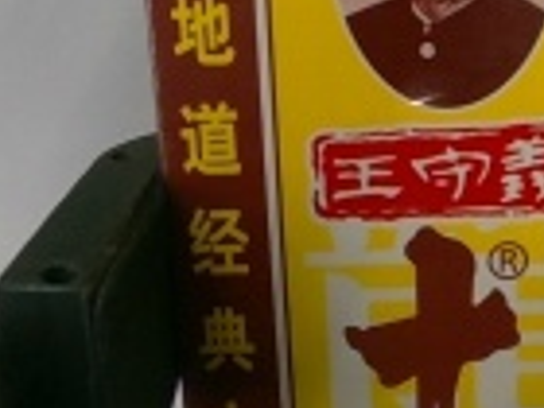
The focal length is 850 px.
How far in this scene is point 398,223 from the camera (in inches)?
3.10

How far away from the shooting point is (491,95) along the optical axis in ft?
0.244

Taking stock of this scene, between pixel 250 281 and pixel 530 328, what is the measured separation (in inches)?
1.07

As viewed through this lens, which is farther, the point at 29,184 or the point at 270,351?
the point at 29,184

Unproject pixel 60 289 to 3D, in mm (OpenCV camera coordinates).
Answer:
(-16, 6, 65)

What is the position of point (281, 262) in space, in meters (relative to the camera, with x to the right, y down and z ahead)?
(0.001, 0.005, 0.081)

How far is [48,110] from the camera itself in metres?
0.230

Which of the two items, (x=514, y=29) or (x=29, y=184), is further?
(x=29, y=184)

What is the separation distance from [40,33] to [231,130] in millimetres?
172

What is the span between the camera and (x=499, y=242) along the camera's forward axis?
0.257 feet

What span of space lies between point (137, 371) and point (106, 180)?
19 millimetres

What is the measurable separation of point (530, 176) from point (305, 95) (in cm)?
2.2

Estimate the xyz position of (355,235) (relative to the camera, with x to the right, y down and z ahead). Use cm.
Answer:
(0.8, 0.3, 8.0)

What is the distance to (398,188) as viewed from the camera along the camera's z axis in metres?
0.078

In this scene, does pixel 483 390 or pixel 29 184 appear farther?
pixel 29 184

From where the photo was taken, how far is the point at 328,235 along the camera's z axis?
0.080 m

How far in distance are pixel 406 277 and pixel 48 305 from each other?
0.108ft

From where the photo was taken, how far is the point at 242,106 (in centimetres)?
7.7

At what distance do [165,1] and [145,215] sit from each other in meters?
0.019

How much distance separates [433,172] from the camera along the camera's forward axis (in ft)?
0.253

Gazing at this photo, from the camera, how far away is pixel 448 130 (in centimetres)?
7.6
